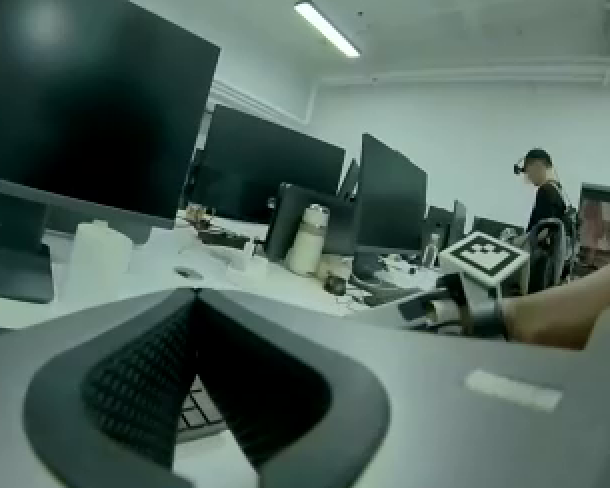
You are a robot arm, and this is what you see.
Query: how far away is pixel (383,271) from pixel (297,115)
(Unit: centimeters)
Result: Somewhere around 376.6 centimeters.
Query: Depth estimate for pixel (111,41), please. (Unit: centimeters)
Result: About 27.6 centimeters from the camera.
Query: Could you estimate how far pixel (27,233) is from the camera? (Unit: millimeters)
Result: It's about 330 millimeters away.
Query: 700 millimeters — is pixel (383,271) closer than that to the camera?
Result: Nope
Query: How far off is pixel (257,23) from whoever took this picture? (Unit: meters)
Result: That's 3.496 meters.
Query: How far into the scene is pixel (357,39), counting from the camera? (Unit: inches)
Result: Somewhere near 148.5 inches.
